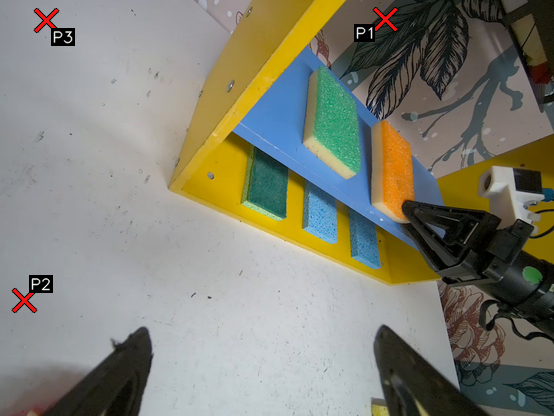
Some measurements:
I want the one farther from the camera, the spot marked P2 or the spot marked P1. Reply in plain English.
Probably the spot marked P1.
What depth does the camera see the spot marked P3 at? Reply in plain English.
The depth is 9.5 inches.
